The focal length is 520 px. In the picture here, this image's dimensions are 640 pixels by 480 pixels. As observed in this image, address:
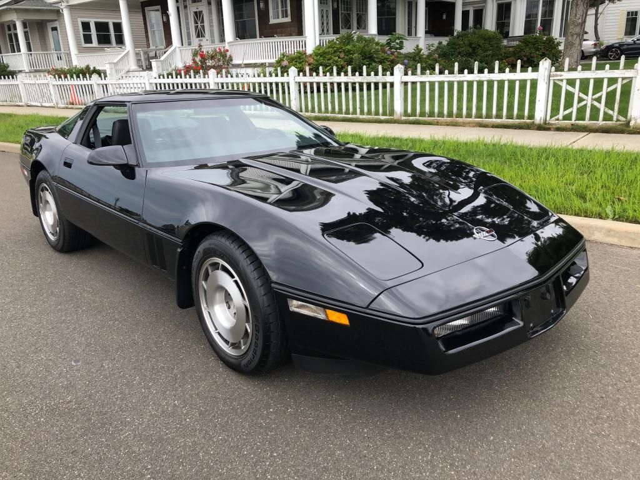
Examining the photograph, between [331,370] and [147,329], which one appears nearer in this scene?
[331,370]

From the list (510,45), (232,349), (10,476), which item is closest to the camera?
(10,476)

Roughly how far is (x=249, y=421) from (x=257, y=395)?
0.19 metres

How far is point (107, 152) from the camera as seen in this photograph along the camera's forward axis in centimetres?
332

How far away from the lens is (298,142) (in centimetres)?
388

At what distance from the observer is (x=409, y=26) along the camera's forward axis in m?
25.3

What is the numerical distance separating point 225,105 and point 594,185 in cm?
369

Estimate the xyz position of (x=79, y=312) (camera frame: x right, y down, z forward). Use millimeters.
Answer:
(-1655, 500, 3600)

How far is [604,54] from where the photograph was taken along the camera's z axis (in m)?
29.5

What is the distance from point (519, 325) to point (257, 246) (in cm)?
121

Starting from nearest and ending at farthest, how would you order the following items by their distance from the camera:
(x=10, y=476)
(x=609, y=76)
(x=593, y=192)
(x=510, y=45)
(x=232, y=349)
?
(x=10, y=476), (x=232, y=349), (x=593, y=192), (x=609, y=76), (x=510, y=45)

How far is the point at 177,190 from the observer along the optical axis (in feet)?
9.90

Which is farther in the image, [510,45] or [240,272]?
[510,45]

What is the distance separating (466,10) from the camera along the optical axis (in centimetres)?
2977

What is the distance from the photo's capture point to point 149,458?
2.21 m

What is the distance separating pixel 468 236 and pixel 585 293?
1548 mm

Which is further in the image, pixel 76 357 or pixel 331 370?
pixel 76 357

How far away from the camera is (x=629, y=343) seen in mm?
2908

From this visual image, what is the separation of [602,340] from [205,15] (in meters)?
24.5

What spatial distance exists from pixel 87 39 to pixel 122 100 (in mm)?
29988

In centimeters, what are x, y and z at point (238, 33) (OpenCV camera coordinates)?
(-369, -934, 2370)

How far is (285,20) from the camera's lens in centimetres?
2169

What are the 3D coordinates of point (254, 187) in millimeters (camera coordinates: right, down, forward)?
(-357, -286, 2838)
